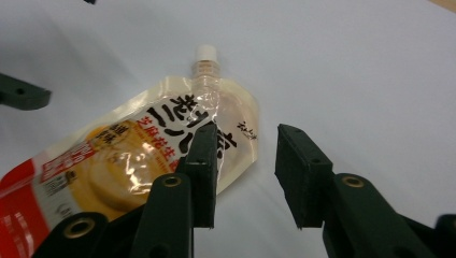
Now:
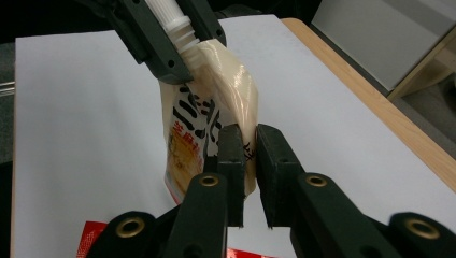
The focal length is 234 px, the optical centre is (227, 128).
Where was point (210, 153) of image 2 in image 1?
moved
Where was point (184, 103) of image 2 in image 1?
moved
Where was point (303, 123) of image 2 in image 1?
[325, 41]
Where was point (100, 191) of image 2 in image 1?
out of view
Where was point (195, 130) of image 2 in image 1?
moved
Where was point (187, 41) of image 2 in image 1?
moved
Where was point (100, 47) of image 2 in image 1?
out of view
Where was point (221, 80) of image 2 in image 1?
moved
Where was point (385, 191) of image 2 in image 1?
out of view
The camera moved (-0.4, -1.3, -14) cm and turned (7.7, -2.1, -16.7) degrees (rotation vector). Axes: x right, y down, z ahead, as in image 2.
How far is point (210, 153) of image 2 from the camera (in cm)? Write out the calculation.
Same point in image 1: it moved, so can't triangulate
Depth ~ 13.0 cm
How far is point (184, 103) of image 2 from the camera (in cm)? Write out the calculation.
Same point in image 1: it moved, so can't triangulate
Depth ~ 12.5 cm
